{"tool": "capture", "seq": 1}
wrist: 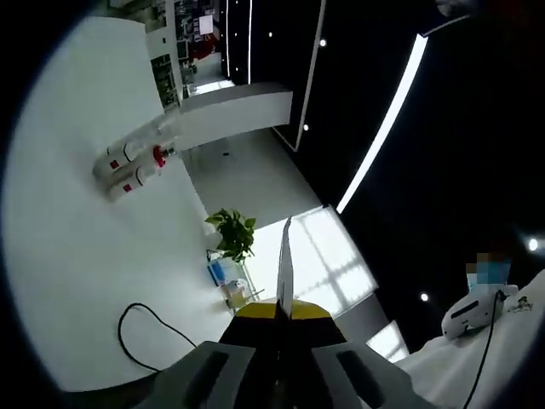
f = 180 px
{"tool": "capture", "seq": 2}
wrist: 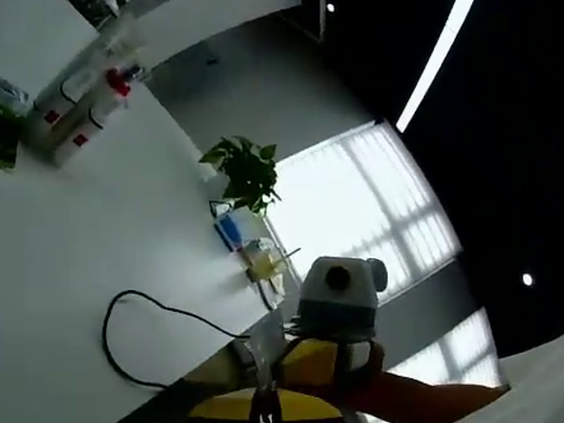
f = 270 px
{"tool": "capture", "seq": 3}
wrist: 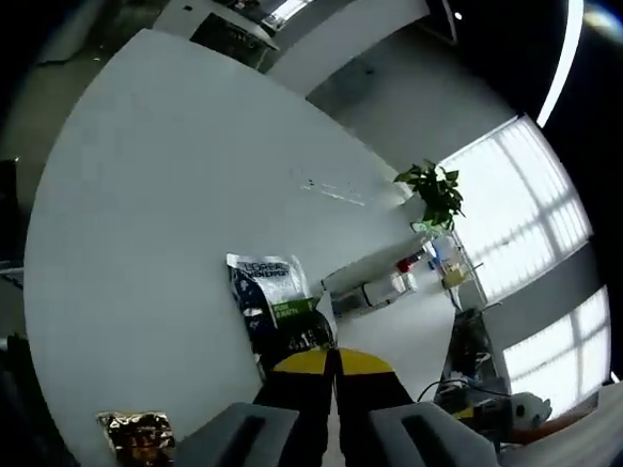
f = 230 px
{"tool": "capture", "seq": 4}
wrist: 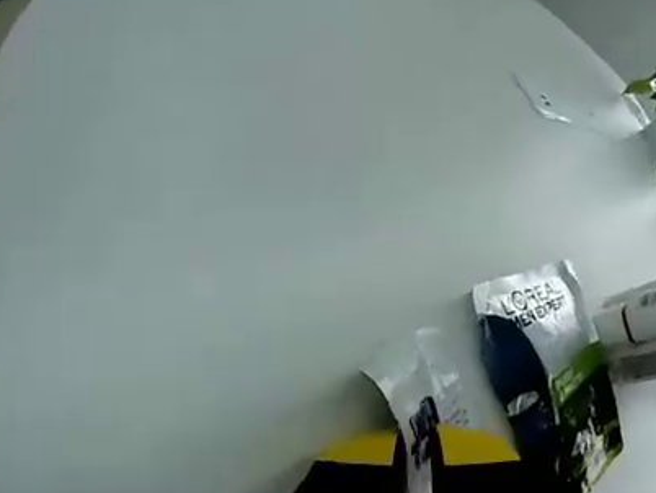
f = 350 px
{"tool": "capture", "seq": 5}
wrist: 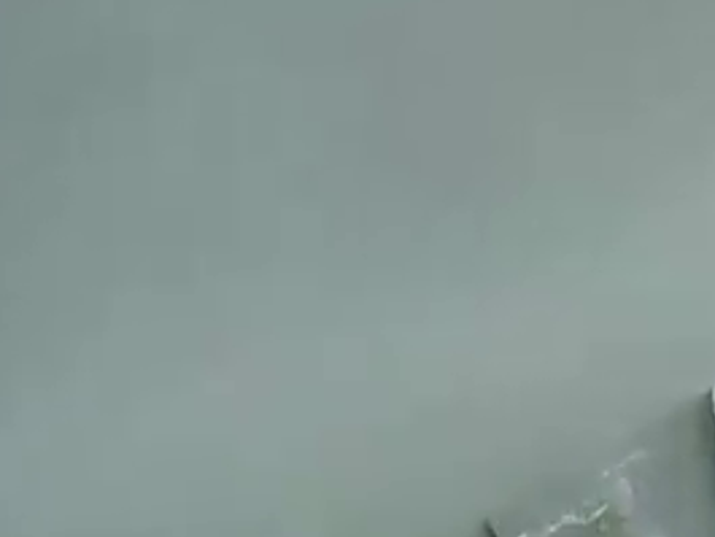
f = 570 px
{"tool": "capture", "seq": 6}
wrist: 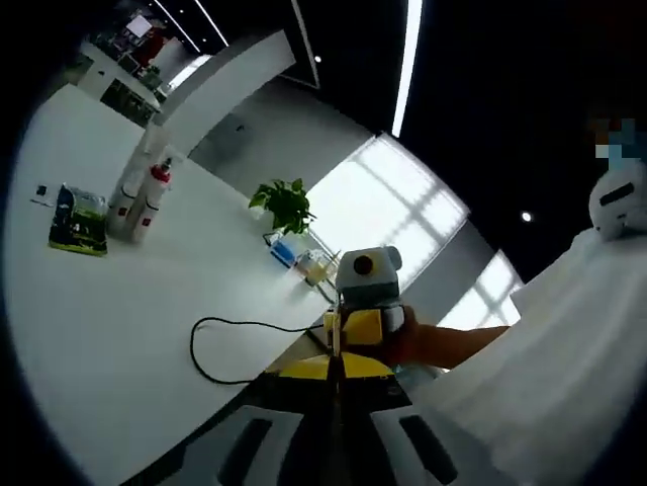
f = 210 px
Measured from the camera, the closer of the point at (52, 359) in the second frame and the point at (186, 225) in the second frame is the point at (52, 359) in the second frame.
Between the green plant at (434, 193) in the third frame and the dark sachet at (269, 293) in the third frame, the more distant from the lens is the green plant.
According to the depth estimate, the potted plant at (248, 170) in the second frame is one hundred nineteen centimetres from the camera.
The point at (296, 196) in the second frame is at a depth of two hundred sixty-eight centimetres.
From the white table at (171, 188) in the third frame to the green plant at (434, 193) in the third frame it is one hundred eleven centimetres.
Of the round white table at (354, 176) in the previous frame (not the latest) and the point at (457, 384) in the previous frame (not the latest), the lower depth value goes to the point at (457, 384) in the previous frame (not the latest).
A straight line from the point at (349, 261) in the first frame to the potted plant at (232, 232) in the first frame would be two hundred seventeen centimetres long.
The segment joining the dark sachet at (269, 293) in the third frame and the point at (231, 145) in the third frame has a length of twenty-six centimetres.
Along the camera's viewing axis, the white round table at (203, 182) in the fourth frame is thirteen centimetres out.
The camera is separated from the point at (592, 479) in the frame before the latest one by twelve centimetres.
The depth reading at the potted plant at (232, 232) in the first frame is one hundred seventeen centimetres.
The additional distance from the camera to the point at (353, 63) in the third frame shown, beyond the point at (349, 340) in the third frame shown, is two hundred thirty-two centimetres.
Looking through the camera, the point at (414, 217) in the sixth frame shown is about two hundred fifty-five centimetres away.
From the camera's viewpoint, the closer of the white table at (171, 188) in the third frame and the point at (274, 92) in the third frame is the white table at (171, 188) in the third frame.
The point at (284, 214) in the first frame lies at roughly two hundred eighty-nine centimetres from the camera.
